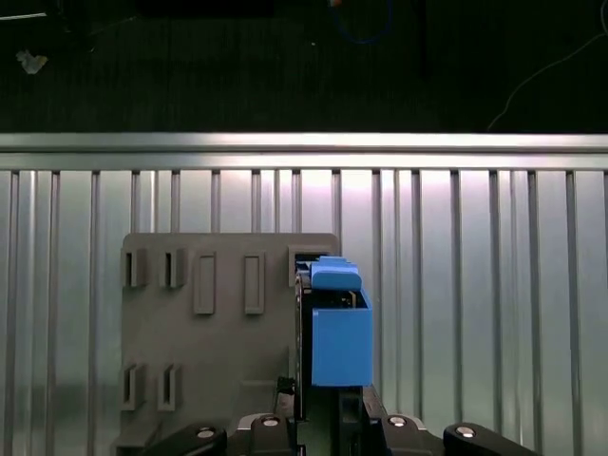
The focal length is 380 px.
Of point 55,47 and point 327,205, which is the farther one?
point 55,47

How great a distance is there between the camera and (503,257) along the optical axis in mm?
371

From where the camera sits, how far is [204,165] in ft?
1.200

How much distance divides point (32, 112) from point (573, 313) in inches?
55.62

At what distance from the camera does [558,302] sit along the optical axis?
37.1 centimetres

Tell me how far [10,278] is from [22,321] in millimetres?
43

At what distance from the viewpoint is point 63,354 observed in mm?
360

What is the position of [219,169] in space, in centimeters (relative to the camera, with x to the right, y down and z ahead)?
(-8.2, -6.2, 36.7)

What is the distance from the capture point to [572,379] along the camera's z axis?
37.2 centimetres

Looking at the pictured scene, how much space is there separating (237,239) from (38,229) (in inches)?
7.71

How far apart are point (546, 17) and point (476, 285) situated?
1.255m

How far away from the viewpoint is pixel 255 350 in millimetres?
355

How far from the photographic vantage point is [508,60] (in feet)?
3.849

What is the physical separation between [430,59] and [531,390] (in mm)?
1072

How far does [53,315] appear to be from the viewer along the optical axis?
1.182 feet

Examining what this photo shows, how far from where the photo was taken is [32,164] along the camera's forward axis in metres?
0.362

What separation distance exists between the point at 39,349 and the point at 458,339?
1.340 ft

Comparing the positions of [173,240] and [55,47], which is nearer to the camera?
[173,240]

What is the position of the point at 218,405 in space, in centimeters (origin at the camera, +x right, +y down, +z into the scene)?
(-8.2, 16.3, 35.4)

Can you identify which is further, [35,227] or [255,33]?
[255,33]

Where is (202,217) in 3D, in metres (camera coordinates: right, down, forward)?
(-0.099, -0.015, 0.365)
